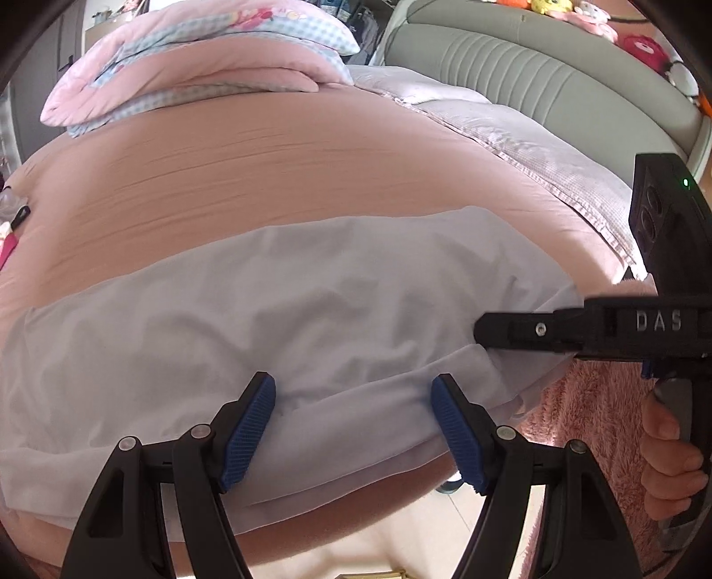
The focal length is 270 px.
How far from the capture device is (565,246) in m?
0.27

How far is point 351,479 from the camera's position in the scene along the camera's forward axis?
97 mm

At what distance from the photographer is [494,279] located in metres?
0.16

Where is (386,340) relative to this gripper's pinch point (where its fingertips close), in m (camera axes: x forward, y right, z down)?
(0.001, 0.017, -0.017)

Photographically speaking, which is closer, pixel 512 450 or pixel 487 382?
pixel 512 450

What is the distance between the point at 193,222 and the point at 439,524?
70.1cm

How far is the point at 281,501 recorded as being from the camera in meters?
0.09

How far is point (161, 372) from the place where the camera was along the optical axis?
4.12 inches

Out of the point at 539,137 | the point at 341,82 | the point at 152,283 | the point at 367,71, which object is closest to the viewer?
the point at 152,283

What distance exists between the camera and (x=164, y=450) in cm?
6.3

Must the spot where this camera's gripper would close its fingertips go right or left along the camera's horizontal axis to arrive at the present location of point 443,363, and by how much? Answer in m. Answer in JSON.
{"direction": "right", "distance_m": 0.044}

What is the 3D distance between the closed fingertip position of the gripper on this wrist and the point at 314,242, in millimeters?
84

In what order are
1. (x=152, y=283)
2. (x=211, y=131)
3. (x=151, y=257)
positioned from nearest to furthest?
(x=152, y=283), (x=151, y=257), (x=211, y=131)

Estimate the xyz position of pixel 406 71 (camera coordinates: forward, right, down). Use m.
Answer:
(0.868, 0.244, -1.027)

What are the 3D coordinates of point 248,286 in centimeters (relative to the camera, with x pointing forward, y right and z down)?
(14.0, -5.6, -1.0)

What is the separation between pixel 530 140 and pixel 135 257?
749mm

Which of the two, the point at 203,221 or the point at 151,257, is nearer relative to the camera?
the point at 151,257

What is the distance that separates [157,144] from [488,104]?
0.94 metres

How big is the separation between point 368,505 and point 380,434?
41 mm

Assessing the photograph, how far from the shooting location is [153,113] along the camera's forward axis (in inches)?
17.84

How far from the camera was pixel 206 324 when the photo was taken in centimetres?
12.1

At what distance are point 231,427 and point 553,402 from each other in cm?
32.1

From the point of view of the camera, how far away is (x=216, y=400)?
0.10m

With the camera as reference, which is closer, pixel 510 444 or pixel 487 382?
pixel 510 444

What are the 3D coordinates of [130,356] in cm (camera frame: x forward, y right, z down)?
(10.4, -11.3, 2.6)

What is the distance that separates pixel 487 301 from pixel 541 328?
0.168ft

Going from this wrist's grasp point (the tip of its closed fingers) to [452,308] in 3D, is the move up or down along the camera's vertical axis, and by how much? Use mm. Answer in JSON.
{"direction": "up", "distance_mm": 32}
